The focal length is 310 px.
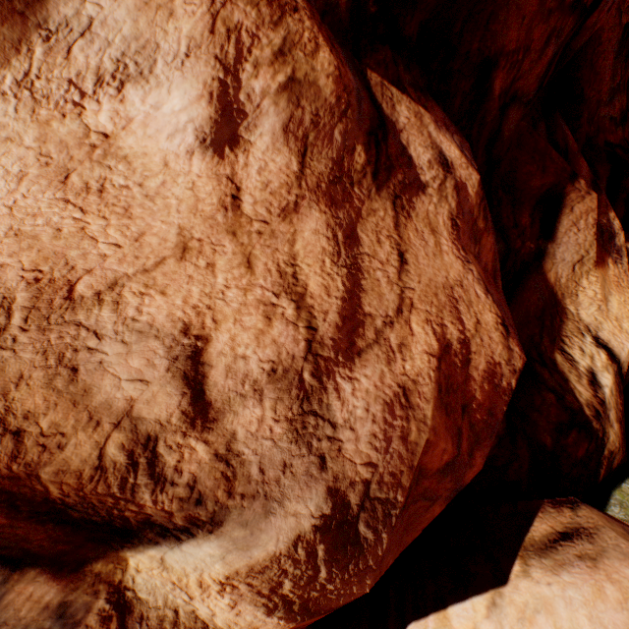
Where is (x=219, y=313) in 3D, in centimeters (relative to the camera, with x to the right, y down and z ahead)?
(-55, -1, 181)

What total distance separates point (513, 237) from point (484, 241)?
1.96 metres

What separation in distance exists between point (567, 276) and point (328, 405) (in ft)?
18.2

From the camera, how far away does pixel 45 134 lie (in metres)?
1.98

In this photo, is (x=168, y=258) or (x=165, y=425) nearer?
(x=165, y=425)

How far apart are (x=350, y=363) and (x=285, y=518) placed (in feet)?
2.98

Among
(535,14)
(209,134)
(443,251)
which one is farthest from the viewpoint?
(535,14)

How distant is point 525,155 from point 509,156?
0.31 m

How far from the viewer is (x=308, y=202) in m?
2.33

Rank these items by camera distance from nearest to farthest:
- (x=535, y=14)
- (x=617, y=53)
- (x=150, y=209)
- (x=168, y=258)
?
(x=168, y=258)
(x=150, y=209)
(x=535, y=14)
(x=617, y=53)

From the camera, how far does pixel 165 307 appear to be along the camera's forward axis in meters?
1.73

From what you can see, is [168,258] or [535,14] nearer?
[168,258]

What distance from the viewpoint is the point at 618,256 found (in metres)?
5.79

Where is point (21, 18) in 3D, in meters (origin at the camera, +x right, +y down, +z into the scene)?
(-1.84, -1.85, 1.97)

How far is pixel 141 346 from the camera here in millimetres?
1620

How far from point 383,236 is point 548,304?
4.07 m

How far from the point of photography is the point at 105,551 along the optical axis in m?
1.80

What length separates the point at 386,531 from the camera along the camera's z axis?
1777mm

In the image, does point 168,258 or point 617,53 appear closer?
point 168,258

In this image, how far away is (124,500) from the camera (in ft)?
4.72

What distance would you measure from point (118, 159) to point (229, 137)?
2.42 ft

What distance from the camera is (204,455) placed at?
1572 millimetres

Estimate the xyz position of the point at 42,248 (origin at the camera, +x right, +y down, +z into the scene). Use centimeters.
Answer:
(-145, -35, 168)
